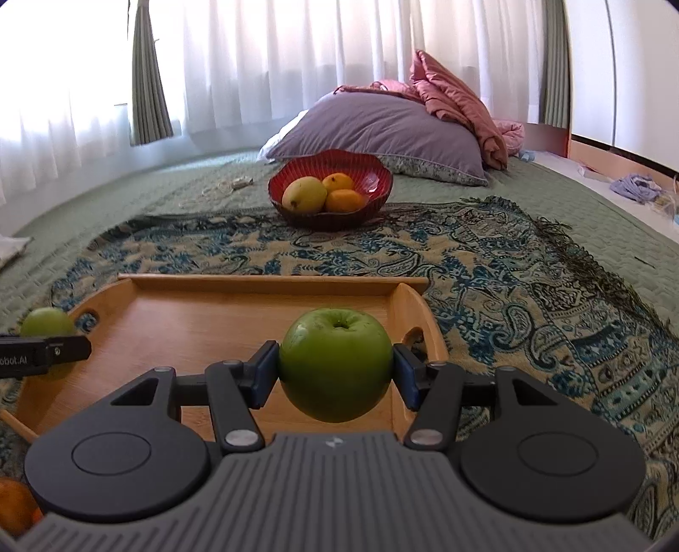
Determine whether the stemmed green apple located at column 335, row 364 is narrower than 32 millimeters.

No

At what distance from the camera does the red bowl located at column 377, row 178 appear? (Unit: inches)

21.4 inches

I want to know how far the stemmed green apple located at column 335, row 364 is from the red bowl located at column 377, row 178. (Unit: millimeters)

481 millimeters

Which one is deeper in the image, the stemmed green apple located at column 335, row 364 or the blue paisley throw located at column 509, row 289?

The blue paisley throw

